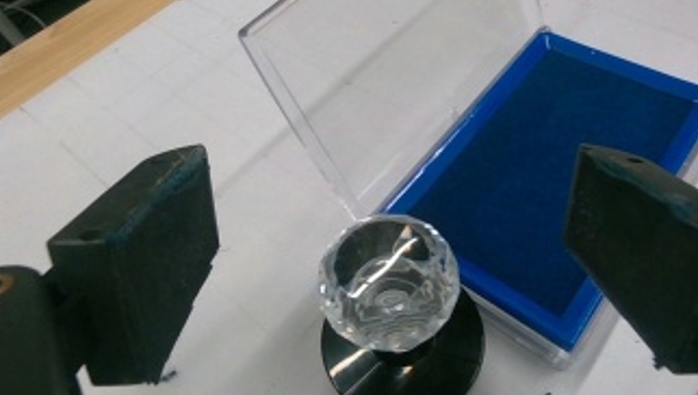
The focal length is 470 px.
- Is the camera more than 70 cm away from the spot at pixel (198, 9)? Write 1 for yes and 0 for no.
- 0
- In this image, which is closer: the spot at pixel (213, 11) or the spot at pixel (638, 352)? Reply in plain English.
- The nearer one is the spot at pixel (638, 352).
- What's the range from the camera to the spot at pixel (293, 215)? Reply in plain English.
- The spot at pixel (293, 215) sits about 20.9 cm away.
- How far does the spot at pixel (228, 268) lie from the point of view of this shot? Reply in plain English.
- 19.9 cm or so.
